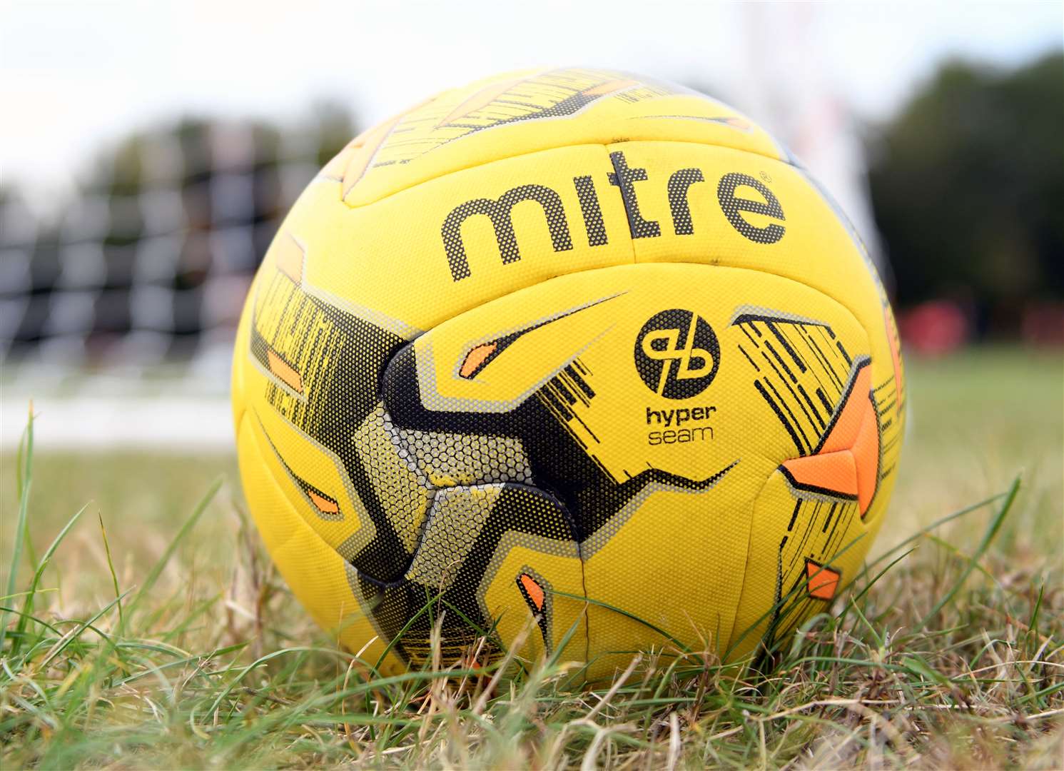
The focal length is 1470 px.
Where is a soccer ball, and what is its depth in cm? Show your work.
Pixel: (568, 383)
Opposite edges: (233, 383), (898, 377)
Apparent size = √((898 - 233)² + (383 - 377)²) = 665 px
True size ≈ 22.0 cm
Distance from the camera = focal length · true size / apparent size = 1470 · 22.0 / 665 = 48.6 cm
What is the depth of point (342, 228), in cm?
50.3
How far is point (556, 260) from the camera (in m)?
0.474
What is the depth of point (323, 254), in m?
0.503
